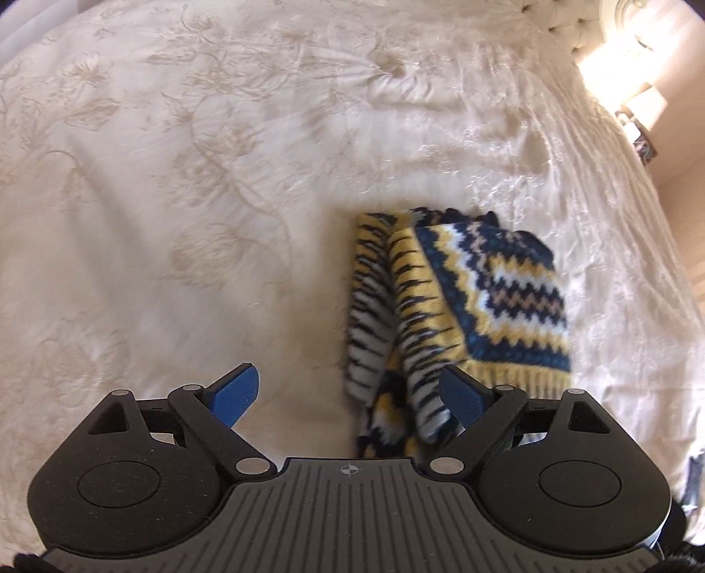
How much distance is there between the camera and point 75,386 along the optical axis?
0.14 metres

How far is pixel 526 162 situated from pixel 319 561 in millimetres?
525

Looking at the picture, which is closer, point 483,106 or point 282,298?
point 282,298

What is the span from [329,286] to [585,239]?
0.44 m

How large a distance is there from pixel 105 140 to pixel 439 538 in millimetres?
297

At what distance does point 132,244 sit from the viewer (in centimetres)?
17.6

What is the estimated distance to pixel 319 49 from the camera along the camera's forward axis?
1.056 ft

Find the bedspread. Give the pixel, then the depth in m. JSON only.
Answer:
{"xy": [220, 176], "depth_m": 0.219}

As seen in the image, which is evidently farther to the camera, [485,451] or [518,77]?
[518,77]

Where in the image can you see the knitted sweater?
(467,309)

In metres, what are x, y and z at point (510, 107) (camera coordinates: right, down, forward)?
(0.303, -0.357, 0.492)

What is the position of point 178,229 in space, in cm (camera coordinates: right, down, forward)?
(-11.4, -4.5, 19.4)

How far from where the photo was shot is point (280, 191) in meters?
0.23

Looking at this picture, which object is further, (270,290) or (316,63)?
(316,63)

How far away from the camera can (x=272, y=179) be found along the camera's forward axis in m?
0.23

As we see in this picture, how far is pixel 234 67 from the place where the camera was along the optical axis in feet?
0.85

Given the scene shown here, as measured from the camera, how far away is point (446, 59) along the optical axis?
0.46 meters

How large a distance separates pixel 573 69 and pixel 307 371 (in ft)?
5.07

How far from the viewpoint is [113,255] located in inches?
6.62
